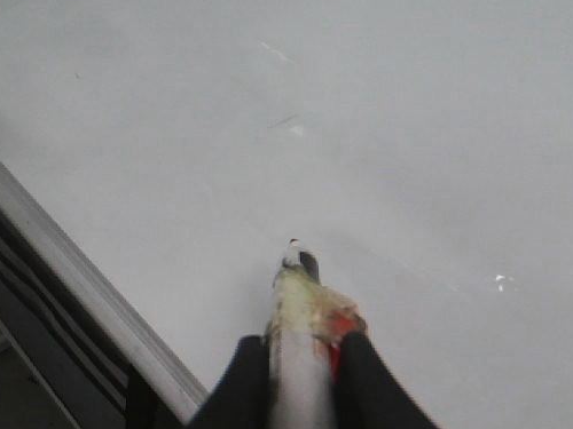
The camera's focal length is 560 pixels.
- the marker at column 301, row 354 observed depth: 104 millimeters
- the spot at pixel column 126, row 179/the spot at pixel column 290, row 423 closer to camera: the spot at pixel column 290, row 423
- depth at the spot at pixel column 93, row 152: 311 millimeters
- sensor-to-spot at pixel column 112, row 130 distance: 309 millimeters
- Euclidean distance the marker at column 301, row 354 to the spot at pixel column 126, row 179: 219 millimeters
